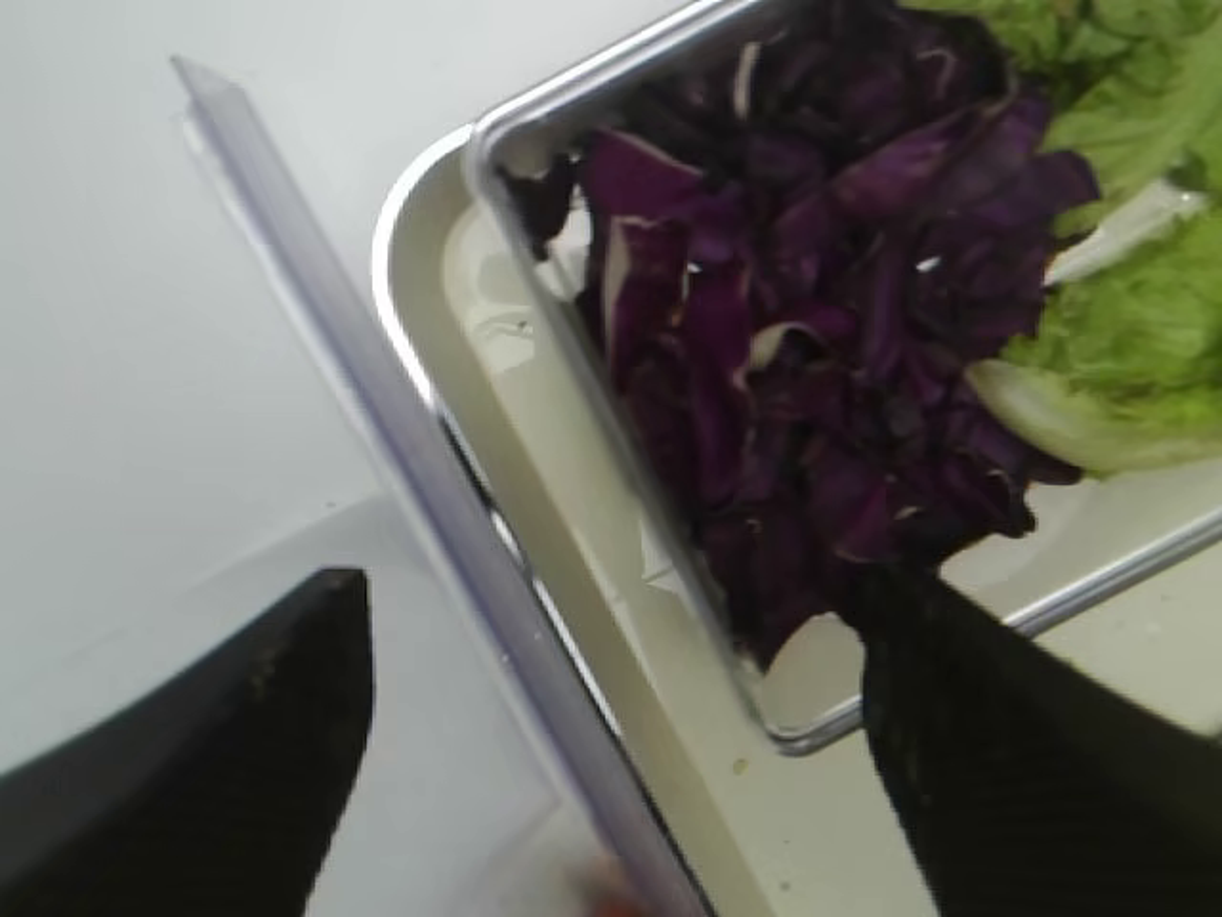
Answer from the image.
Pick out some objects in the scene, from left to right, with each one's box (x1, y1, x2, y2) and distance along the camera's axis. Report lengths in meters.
1. metal tray: [464, 0, 1222, 757], 0.231 m
2. purple cabbage: [512, 0, 1098, 665], 0.199 m
3. green lettuce: [970, 212, 1222, 474], 0.203 m

